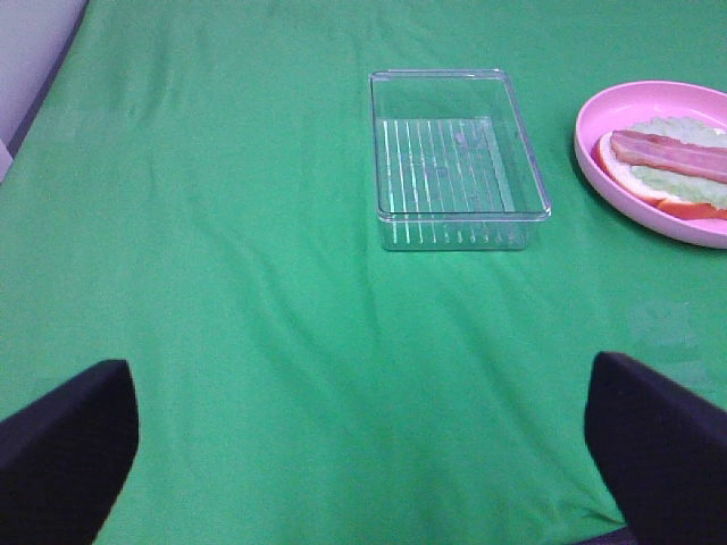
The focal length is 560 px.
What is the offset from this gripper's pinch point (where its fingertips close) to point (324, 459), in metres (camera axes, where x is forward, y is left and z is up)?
(0.230, 0.023, -0.100)

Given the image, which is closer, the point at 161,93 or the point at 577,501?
the point at 577,501

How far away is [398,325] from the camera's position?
0.413 metres

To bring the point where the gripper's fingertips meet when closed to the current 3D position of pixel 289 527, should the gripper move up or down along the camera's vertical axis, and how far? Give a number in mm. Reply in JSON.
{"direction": "down", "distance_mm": 129}

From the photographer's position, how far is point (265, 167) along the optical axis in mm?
518

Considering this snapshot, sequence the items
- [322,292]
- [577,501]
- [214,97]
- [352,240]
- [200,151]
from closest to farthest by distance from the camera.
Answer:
[577,501] < [322,292] < [352,240] < [200,151] < [214,97]

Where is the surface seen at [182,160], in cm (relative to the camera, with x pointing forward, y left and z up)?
(52.0, 16.6, 8.0)

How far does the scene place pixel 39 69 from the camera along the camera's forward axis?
0.598 meters

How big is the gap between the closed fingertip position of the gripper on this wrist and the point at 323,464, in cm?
25.1

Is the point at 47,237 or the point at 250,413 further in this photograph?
the point at 47,237

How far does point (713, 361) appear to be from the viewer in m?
0.402

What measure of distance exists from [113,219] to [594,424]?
0.441 metres

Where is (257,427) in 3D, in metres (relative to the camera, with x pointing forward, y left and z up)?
(0.362, 0.067, -0.116)

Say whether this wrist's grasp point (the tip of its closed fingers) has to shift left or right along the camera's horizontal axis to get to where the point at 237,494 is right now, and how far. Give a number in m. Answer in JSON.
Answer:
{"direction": "left", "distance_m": 0.073}

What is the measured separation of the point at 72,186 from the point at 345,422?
0.322m

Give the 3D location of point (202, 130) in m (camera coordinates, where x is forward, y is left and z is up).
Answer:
(0.548, 0.155, 0.115)

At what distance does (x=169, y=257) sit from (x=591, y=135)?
40.3cm

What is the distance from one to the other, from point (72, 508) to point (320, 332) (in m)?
0.314

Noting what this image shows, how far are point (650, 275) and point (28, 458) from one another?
1.512ft

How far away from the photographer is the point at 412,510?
13.11 inches

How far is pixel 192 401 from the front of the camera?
372mm

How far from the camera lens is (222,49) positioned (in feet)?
2.095

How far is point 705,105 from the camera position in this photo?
1.892 ft

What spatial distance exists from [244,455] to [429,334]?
5.95 inches

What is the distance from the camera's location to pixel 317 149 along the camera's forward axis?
1.758 feet

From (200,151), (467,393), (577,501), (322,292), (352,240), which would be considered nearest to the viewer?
(577,501)
